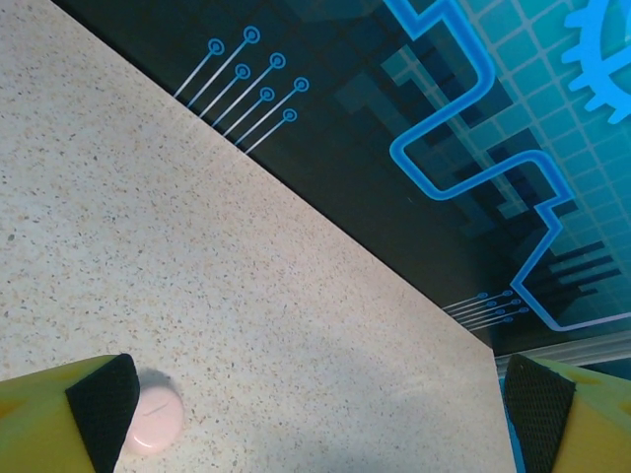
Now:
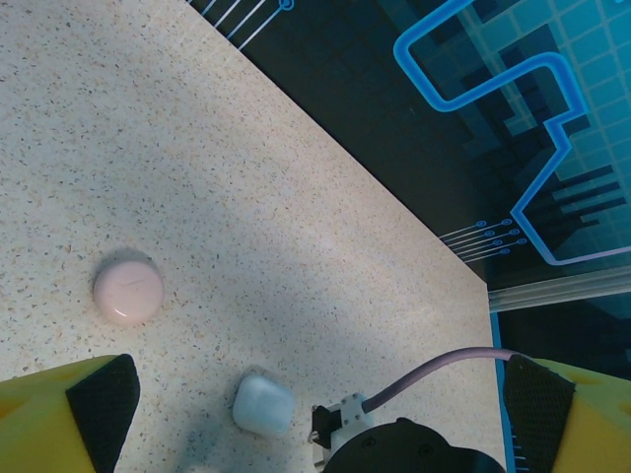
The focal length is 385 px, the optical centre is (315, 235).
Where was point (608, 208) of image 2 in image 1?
[605, 278]
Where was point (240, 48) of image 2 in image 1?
[246, 152]
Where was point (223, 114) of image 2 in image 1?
[233, 219]
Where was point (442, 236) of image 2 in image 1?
[445, 308]
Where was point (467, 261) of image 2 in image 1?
[472, 329]
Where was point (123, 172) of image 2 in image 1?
[143, 293]
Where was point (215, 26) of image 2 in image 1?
[224, 135]
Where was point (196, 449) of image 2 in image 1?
out of view
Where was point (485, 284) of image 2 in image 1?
[491, 350]
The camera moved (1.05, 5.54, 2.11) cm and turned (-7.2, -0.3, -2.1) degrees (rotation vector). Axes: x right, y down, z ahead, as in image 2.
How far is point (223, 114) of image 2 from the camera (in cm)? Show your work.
In image 1: (233, 219)
Lens distortion: small
Corrected for the turn = (233, 219) rotated by (7.2, 0.3, 2.1) degrees = (236, 167)
Shift in y = 167 − 114 = 53 px
Pixels from centre = 167 − 235 = -68 px
Depth = (focal length × move down − pixels from centre × move ahead) ÷ shift = (385 × 5.54 − (-68) × 2.11) ÷ 53 = (2132.9 − (-143.48)) ÷ 53 = 2276.38 ÷ 53 = 43.0 cm
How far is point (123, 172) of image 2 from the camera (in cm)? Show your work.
In image 1: (143, 293)
Lens distortion: small
Corrected for the turn = (143, 293) rotated by (7.2, 0.3, 2.1) degrees = (146, 238)
Shift in y = 238 − 172 = 66 px
Pixels from centre = 238 − 235 = 3 px
Depth = (focal length × move down − pixels from centre × move ahead) ÷ shift = (385 × 5.54 − 3 × 2.11) ÷ 66 = (2132.9 − 6.33) ÷ 66 = 2126.57 ÷ 66 = 32.2 cm
